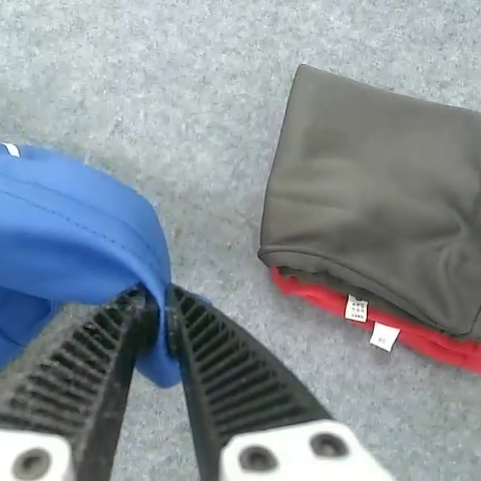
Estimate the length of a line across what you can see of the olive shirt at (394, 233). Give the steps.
Physical size ≈ 13.8 cm
Edge pixels: (375, 305), (429, 103)
Apparent size = √((429 - 375)² + (305 - 103)²) = 209 px
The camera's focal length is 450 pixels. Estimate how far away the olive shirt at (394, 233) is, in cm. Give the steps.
Distance from the camera = focal length · physical size / apparent size = 450 · 13.8 / 209 = 29.7 cm
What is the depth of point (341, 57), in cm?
34.5
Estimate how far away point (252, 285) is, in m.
0.314
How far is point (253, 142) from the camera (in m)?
0.330
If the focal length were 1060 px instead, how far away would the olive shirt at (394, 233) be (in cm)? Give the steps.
Distance from the camera = focal length · physical size / apparent size = 1060 · 13.8 / 209 = 70.0 cm
